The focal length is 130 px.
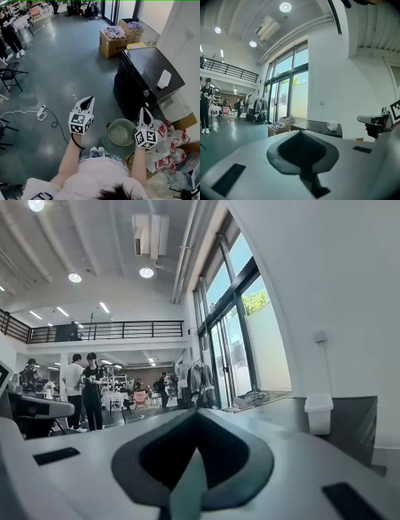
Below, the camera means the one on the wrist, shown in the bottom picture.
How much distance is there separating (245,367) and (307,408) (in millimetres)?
2077

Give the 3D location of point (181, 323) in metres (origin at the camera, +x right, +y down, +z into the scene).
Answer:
(-0.841, -1.635, 5.834)

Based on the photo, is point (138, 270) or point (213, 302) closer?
point (213, 302)

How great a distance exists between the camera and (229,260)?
2.341m

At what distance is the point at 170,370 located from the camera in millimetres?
6170

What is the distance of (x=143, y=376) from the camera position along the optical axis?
5.831 m

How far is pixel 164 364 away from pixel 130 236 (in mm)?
5234

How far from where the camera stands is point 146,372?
587.4 cm

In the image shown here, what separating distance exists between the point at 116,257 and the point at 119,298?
1730 millimetres

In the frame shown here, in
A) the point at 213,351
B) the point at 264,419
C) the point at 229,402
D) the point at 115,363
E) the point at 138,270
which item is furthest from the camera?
the point at 115,363

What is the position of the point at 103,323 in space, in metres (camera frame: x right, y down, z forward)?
(-4.134, -1.490, 4.881)

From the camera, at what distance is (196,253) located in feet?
10.665

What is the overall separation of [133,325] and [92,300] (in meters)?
2.277

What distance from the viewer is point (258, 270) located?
1609mm

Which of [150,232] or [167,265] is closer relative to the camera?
[150,232]

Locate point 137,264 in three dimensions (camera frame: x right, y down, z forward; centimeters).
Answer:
(-245.0, -365.3, 410.4)

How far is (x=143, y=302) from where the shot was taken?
5.262 m

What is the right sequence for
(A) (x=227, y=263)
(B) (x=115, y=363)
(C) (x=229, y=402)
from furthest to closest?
(B) (x=115, y=363), (C) (x=229, y=402), (A) (x=227, y=263)

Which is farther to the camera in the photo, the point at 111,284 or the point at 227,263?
the point at 111,284

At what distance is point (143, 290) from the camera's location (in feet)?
17.136

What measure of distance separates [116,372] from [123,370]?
0.334 m

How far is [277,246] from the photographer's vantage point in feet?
3.096

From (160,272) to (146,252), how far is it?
1192 mm
